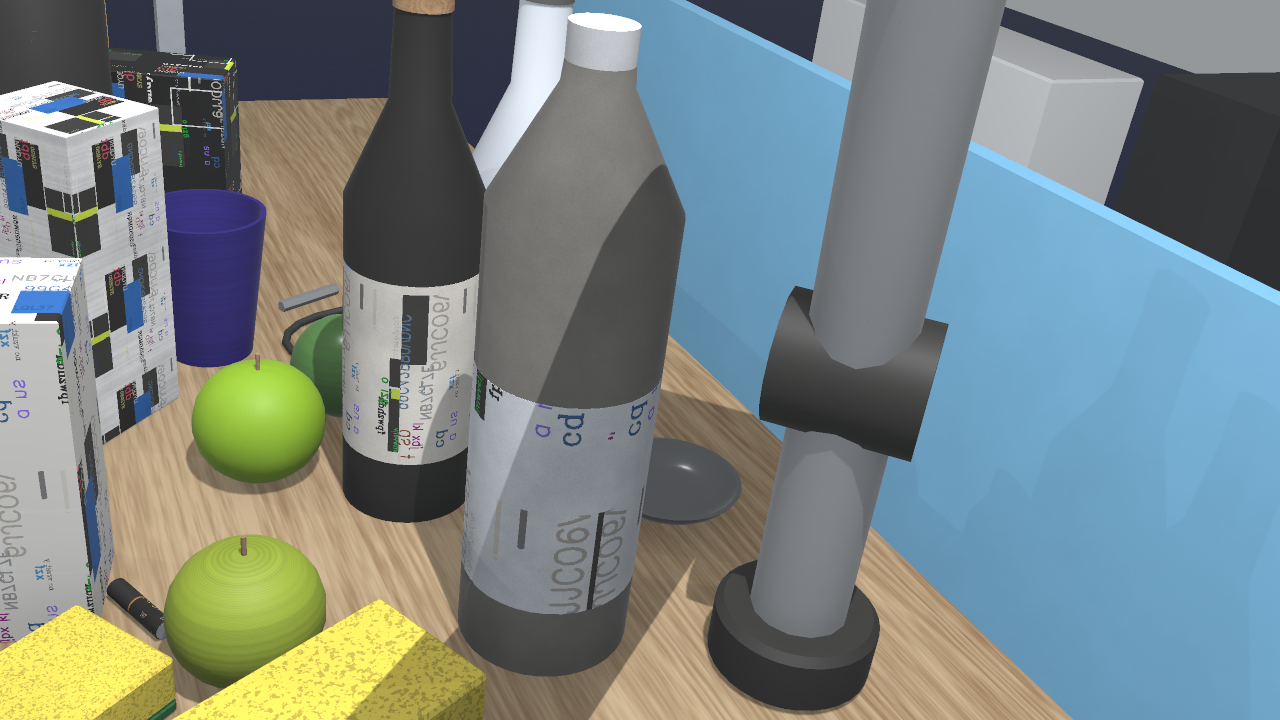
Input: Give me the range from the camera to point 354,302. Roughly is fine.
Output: Depth: 63 centimetres.
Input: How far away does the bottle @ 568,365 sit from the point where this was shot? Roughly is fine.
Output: Estimated at 50 centimetres.
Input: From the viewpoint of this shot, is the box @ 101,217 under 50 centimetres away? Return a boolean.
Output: false
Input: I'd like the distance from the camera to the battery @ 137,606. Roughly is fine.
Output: Close to 58 centimetres.
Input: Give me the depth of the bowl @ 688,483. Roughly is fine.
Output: Approximately 74 centimetres.
